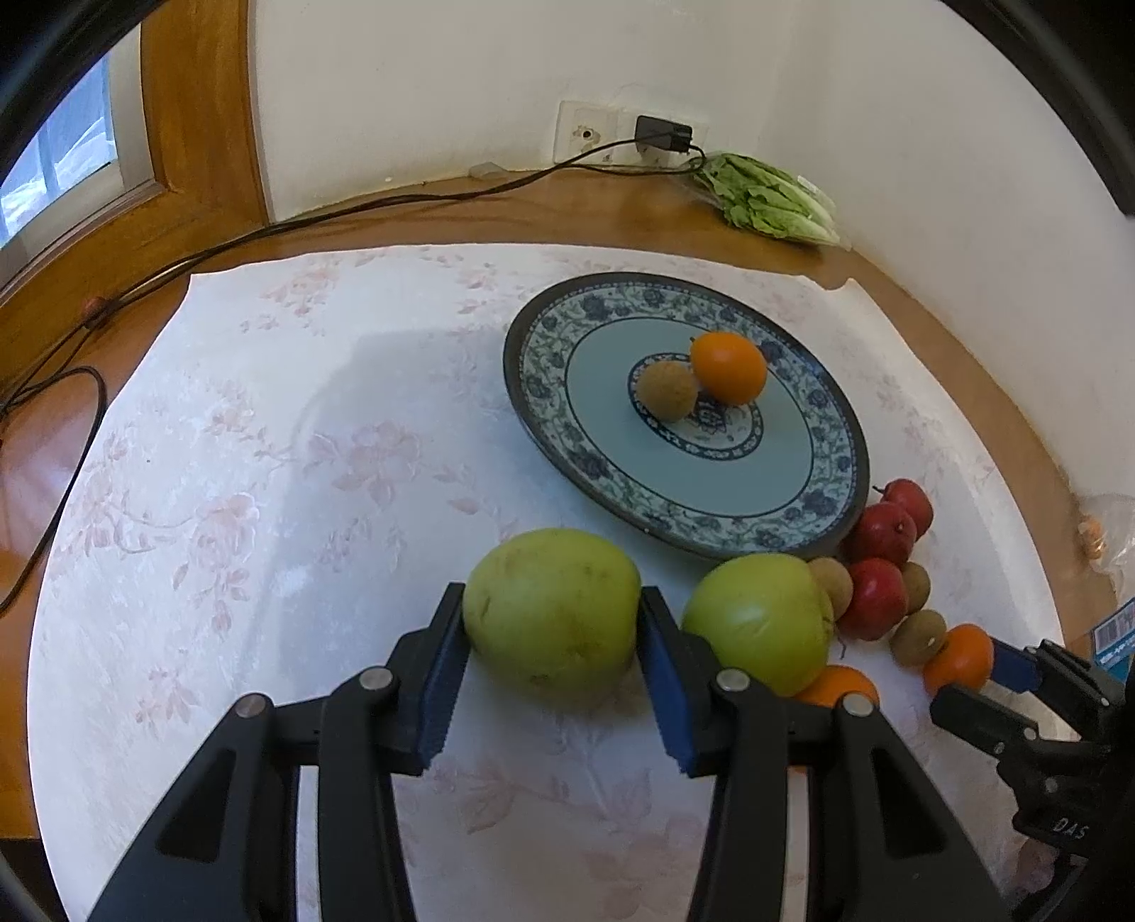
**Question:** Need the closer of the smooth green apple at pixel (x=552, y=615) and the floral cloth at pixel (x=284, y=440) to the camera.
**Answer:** the smooth green apple

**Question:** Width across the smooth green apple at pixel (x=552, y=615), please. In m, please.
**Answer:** 0.042 m

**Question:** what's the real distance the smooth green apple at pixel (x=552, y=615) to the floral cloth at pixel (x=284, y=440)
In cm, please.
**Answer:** 12.9 cm

